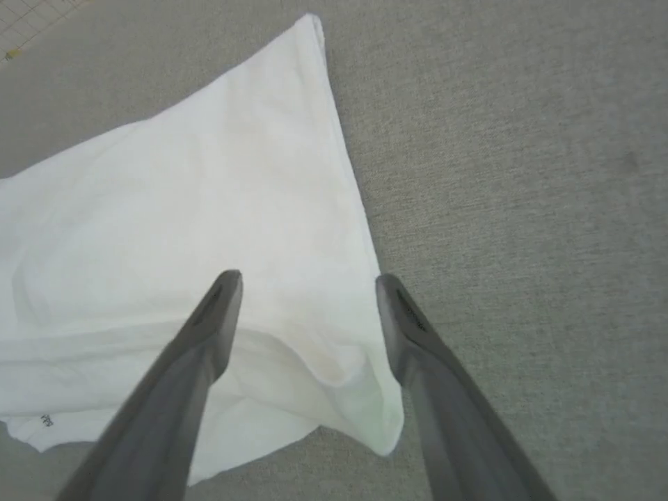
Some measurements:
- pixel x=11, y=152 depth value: 0.260m
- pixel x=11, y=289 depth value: 0.187m
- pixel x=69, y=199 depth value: 0.184m
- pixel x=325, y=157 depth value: 0.148m
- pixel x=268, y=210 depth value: 0.151m
